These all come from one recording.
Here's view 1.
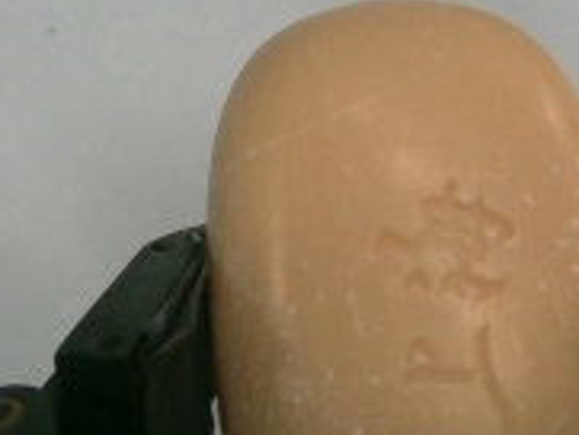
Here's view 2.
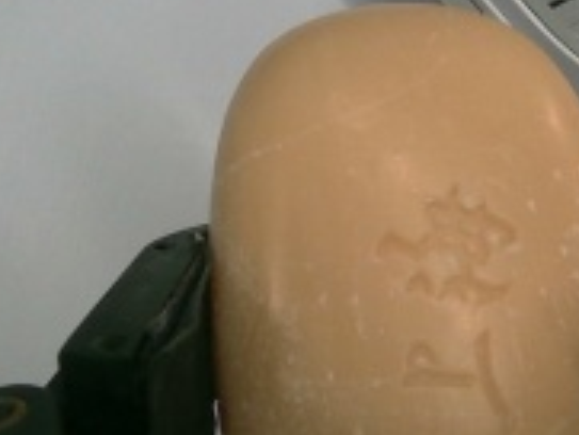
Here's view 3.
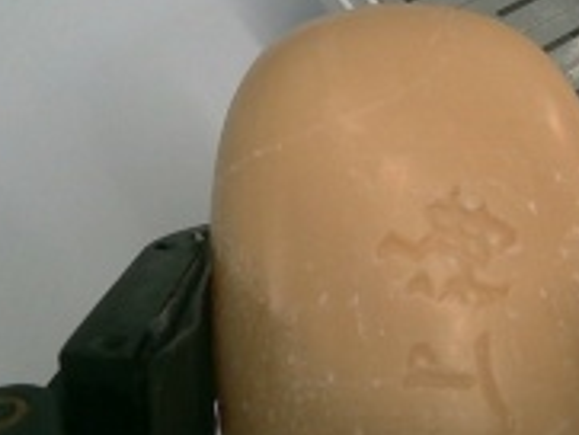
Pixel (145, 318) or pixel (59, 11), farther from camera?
Pixel (59, 11).
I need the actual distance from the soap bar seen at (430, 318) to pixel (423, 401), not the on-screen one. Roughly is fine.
1 cm.
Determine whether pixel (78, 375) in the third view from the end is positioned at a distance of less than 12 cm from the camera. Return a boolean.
True
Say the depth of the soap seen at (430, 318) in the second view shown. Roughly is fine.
7 cm.
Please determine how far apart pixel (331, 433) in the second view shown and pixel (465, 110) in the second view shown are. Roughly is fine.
4 cm.
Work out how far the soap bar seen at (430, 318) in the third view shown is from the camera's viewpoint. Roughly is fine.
7 cm.
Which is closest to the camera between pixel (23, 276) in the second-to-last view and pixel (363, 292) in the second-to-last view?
Pixel (363, 292) in the second-to-last view.
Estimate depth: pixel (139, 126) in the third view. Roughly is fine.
23 cm.
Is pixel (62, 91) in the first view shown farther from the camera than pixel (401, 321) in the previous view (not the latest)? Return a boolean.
True
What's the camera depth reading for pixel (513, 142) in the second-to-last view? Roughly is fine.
8 cm.
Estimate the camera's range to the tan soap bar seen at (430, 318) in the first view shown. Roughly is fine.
7 cm.
